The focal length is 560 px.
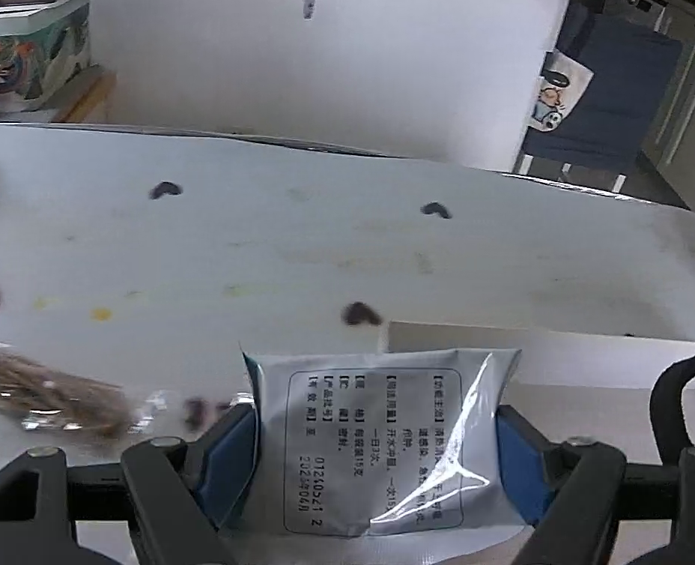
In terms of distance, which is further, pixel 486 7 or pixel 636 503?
pixel 486 7

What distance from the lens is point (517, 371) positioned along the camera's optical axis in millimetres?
371

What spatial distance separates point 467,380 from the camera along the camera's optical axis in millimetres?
149

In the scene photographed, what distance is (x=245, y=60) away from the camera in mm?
1295

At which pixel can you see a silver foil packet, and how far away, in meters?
(383, 444), 0.141 meters

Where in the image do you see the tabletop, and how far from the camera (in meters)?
[226, 249], 0.450 meters

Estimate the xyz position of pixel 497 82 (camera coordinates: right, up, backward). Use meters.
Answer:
(0.382, 0.515, -1.339)

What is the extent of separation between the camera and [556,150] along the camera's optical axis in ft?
4.932

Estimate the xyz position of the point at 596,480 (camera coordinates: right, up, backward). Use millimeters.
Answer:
(41, -33, -83)

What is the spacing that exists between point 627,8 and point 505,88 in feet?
6.369

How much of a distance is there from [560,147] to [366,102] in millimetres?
583

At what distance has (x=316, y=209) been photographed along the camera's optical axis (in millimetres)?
511

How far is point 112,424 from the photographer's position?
0.993 feet

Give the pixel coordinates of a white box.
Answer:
(526, 339)

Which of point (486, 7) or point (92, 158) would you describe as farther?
point (486, 7)

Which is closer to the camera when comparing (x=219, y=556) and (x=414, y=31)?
(x=219, y=556)

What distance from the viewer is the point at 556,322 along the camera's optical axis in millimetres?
441

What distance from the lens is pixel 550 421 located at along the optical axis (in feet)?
1.169

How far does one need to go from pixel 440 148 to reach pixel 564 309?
107.9 centimetres

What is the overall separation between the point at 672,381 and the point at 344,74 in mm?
1274
